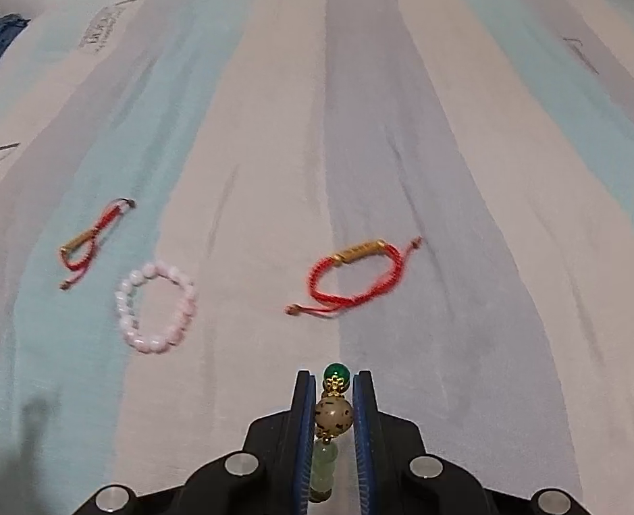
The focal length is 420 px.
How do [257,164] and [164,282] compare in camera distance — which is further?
[257,164]

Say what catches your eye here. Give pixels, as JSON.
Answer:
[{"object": "brown bead bracelet", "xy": [333, 412]}]

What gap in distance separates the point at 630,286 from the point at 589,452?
0.153 meters

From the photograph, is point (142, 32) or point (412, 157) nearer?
point (412, 157)

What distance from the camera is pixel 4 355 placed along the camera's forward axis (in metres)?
0.273

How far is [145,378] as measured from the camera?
25.7 centimetres

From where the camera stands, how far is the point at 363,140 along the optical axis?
418mm

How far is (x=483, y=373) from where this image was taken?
0.246 meters

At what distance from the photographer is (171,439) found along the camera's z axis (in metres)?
0.231

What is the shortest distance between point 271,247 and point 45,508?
0.263 meters

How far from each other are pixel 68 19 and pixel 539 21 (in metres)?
1.161

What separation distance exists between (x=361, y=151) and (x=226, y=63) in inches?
12.40

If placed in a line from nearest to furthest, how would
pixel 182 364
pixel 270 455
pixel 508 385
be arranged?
pixel 270 455 → pixel 508 385 → pixel 182 364

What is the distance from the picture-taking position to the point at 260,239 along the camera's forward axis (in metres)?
0.331

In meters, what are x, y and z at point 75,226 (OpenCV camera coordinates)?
(-0.239, -0.034, 0.362)

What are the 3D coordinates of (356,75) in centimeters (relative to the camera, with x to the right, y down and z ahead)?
(5.0, -24.4, 52.1)

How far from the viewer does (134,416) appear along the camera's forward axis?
9.46 inches

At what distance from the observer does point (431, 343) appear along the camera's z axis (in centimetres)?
26.3
